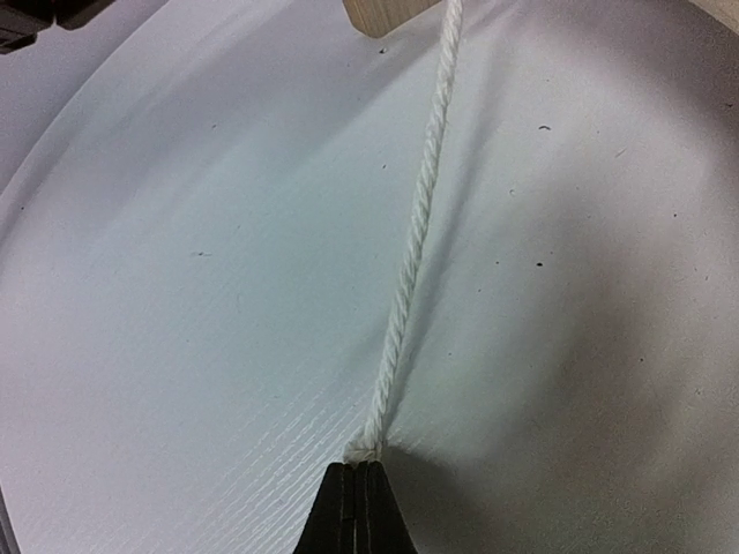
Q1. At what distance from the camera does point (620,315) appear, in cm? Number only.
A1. 9

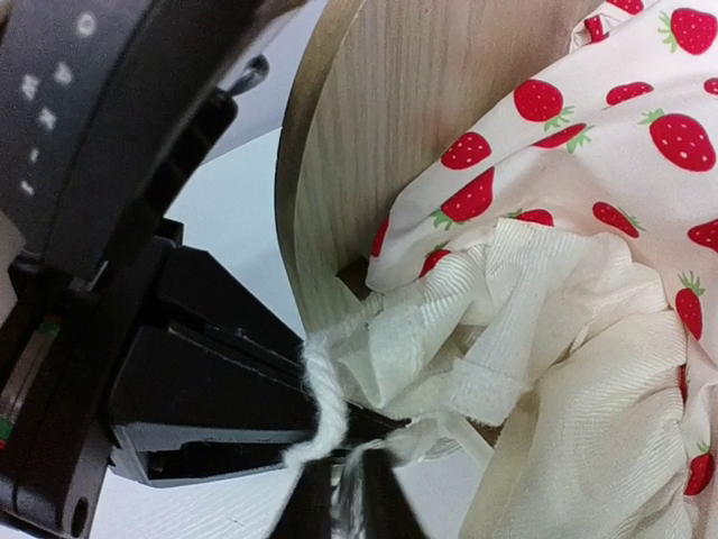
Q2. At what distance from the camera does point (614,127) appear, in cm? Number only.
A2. 7

